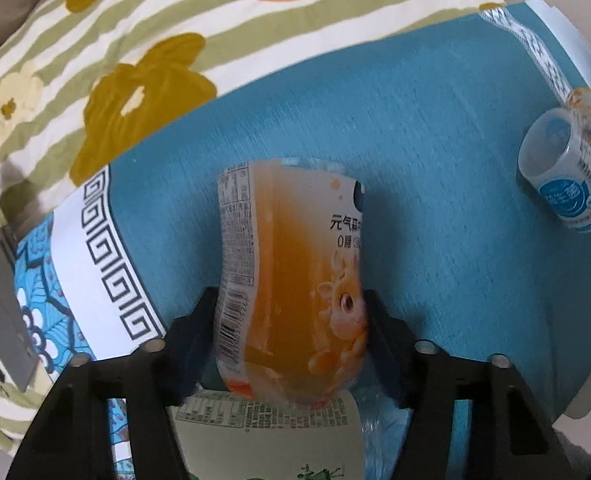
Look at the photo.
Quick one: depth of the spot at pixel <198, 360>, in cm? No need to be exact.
~8 cm
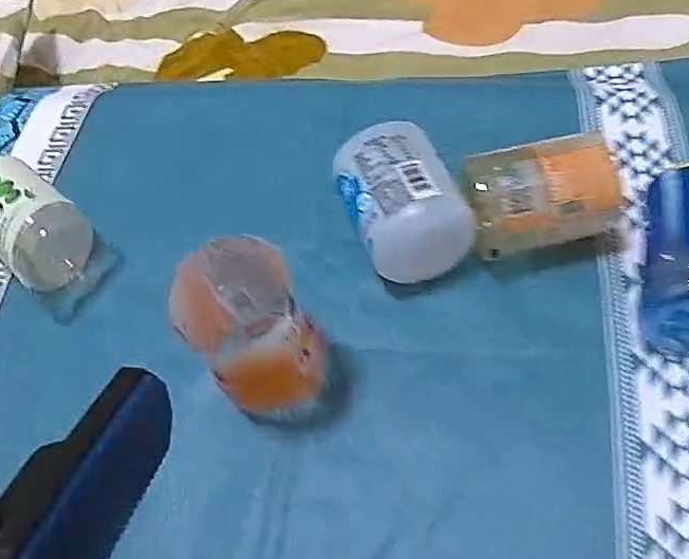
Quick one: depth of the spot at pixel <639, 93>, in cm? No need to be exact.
~42 cm
